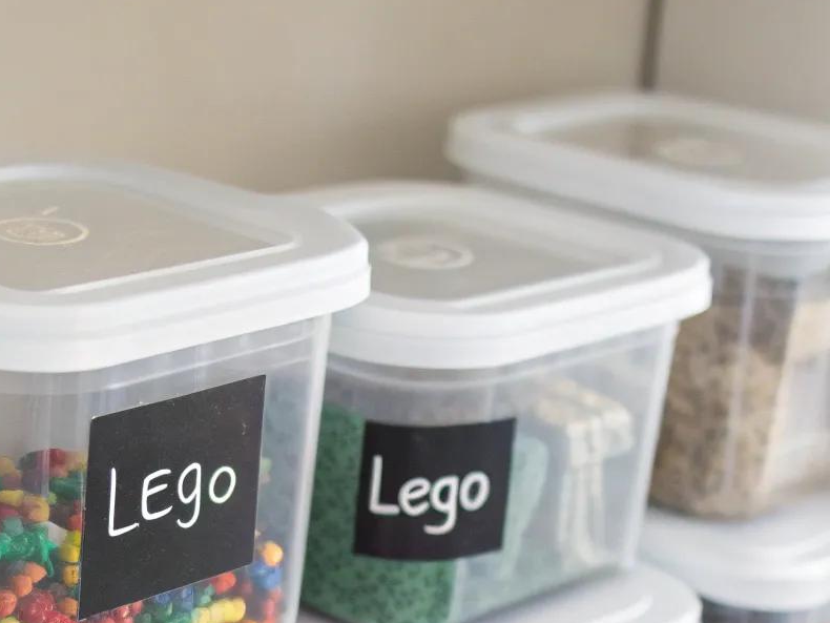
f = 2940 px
How long is the black label sticker at 169,495? Approximately 8.7 cm.
Give your best guess for how wide the black label sticker at 169,495 is. Approximately 5.8 cm.
What's the distance from my viewpoint to the black label sticker at 169,495? Approximately 87.6 cm.
